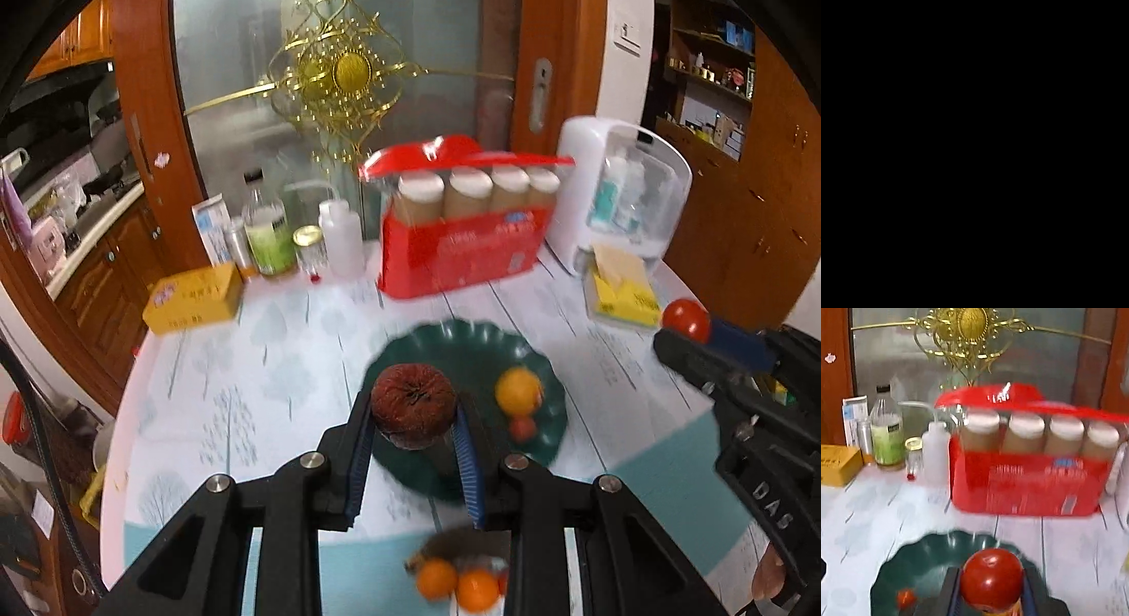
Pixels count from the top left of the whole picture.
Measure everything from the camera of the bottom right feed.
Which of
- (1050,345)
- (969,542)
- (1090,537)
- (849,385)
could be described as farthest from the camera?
(849,385)

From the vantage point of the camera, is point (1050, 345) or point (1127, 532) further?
point (1050, 345)

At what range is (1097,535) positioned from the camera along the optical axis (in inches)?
18.87

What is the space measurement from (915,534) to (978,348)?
0.402m

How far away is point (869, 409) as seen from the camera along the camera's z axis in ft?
2.255

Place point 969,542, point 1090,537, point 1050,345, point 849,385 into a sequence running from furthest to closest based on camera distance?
point 849,385, point 1050,345, point 1090,537, point 969,542

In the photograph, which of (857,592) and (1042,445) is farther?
(1042,445)

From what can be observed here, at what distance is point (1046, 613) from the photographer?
2.93 inches

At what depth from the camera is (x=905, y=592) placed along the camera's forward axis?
338mm

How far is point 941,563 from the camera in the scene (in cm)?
41.0

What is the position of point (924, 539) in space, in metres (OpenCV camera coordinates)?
(-0.080, 0.121, 0.427)

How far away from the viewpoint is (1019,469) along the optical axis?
1.465 feet

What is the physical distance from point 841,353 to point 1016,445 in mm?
505

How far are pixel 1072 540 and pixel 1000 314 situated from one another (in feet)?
1.558

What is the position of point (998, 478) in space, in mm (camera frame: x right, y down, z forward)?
(38, 27, 461)

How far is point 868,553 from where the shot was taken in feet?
1.396

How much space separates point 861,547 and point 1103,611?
1.321ft

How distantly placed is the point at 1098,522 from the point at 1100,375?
0.319 metres

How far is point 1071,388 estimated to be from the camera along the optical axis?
0.606 meters

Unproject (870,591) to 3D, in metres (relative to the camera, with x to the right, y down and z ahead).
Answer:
(-0.144, 0.169, 0.333)

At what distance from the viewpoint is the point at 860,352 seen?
0.630 m

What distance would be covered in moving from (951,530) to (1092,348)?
0.473m

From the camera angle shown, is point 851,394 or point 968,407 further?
point 851,394
